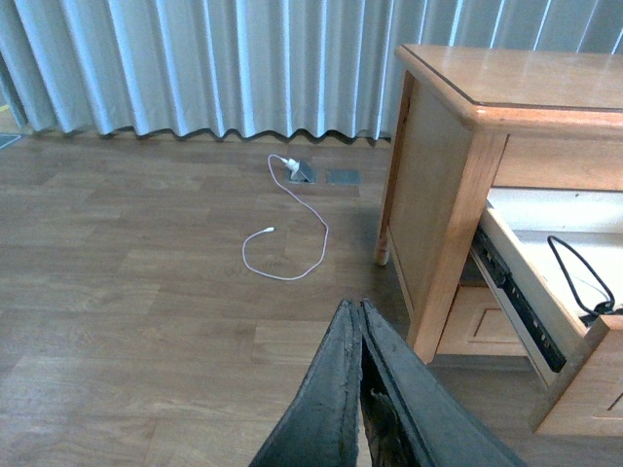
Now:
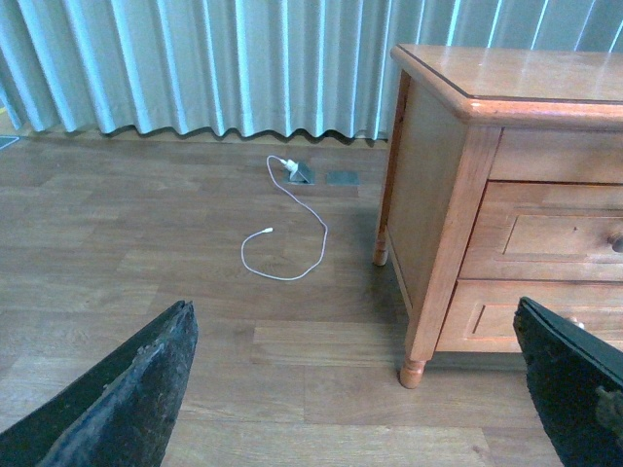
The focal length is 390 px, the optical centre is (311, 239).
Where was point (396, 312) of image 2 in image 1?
[397, 313]
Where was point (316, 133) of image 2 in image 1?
[318, 133]
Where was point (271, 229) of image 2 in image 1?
[272, 228]
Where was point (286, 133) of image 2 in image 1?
[287, 134]
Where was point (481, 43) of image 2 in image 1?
[483, 43]
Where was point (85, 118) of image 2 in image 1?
[83, 118]
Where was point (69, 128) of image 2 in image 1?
[67, 129]
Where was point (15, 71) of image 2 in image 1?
[16, 68]
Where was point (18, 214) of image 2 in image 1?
[19, 212]
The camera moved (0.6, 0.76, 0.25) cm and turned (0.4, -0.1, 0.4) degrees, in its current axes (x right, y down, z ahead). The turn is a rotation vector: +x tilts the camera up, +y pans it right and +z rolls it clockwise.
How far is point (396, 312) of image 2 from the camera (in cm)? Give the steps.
Match in image 1: (397, 313)
Lens distortion: small
Corrected for the turn = (397, 313) rotated by (-0.4, 0.1, -0.4) degrees = (398, 315)
Parallax in y = 315 - 312 = 3 px, too small to triangulate
Depth by eye ≈ 86.4 cm
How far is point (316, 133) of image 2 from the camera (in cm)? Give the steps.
Match in image 1: (318, 133)
Lens distortion: small
Corrected for the turn = (318, 133) rotated by (-0.4, 0.1, -0.4) degrees = (318, 136)
Parallax in y = 136 - 133 = 3 px, too small to triangulate
Depth by eye ≈ 173.6 cm
